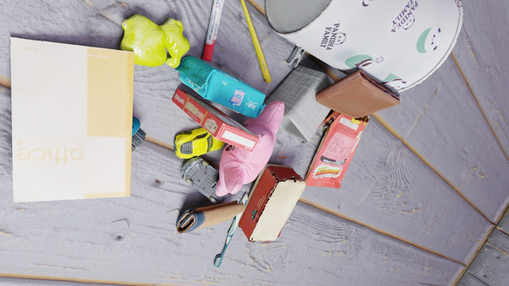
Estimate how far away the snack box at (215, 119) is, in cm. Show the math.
Edges: (173, 94), (253, 148)
Physical size across the view: about 15.0 cm
Size in the image = sqrt((253 - 173)^2 + (148 - 94)^2) = 97 px
Focal length: about 360 px
Distance from the camera = focal length * physical size / size in the image = 360 * 15.0 / 97 = 55.7 cm
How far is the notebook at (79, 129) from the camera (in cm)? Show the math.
Edges: (71, 44), (71, 199)
Physical size across the view: about 20.5 cm
Size in the image = 199 - 44 = 155 px
Distance from the camera = focal length * physical size / size in the image = 360 * 20.5 / 155 = 47.6 cm
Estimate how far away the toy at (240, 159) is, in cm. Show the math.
Edges: (284, 104), (216, 194)
Physical size across the view: about 19.4 cm
Size in the image = sqrt((284 - 216)^2 + (194 - 104)^2) = 113 px
Distance from the camera = focal length * physical size / size in the image = 360 * 19.4 / 113 = 61.8 cm
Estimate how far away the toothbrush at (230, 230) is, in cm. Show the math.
Edges: (247, 194), (215, 266)
Physical size across the view: about 17.4 cm
Size in the image = sqrt((247 - 215)^2 + (266 - 194)^2) = 79 px
Distance from the camera = focal length * physical size / size in the image = 360 * 17.4 / 79 = 79.3 cm
